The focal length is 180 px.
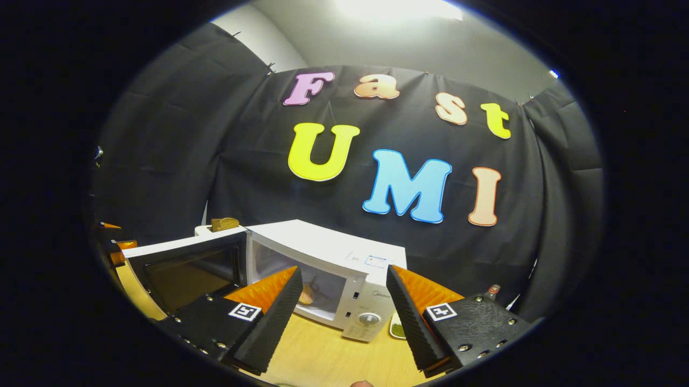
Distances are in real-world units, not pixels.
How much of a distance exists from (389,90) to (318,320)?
3.567ft

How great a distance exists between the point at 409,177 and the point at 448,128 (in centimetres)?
33.8

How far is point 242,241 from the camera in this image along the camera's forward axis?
36.1cm

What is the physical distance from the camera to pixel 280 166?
0.796 m

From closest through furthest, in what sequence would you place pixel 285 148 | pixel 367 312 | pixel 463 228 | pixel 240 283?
pixel 367 312 → pixel 240 283 → pixel 463 228 → pixel 285 148

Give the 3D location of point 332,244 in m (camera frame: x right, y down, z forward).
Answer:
(-0.032, 0.138, 0.427)

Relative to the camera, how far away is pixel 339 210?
0.727 metres

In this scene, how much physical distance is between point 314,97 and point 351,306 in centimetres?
103.4

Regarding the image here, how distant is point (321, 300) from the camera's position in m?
0.389

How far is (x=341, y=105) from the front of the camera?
29.69 inches

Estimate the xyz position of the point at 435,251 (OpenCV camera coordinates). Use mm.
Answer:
(375, 255, 611)

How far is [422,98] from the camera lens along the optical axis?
0.658m

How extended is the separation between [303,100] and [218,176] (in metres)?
0.713

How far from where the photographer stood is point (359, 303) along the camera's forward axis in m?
0.263

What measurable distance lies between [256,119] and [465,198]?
120.8cm

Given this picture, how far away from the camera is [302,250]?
0.340 m

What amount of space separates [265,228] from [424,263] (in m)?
0.624

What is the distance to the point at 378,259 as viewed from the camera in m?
0.370

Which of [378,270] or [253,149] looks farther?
[253,149]

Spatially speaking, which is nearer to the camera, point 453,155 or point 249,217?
point 453,155

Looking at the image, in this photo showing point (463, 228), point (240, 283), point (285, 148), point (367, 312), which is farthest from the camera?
point (285, 148)

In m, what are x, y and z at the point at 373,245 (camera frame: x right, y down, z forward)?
(0.085, 0.161, 0.476)

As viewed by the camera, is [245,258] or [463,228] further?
[463,228]
